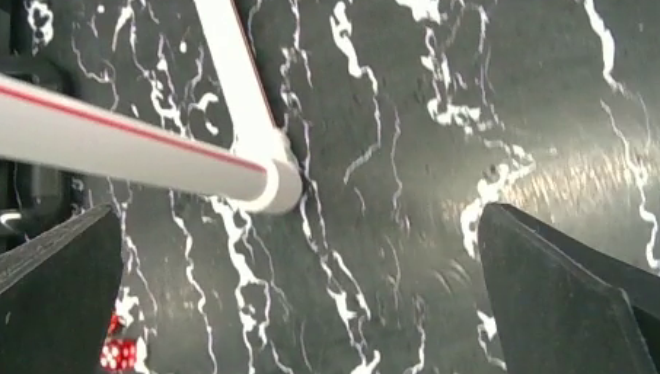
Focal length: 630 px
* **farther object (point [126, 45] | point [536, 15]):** point [126, 45]
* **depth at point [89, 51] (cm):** 48.5
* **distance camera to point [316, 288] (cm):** 39.5
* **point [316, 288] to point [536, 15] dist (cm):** 21.0
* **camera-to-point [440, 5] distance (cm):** 38.6
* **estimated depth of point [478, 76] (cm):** 37.3
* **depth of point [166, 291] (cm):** 43.4
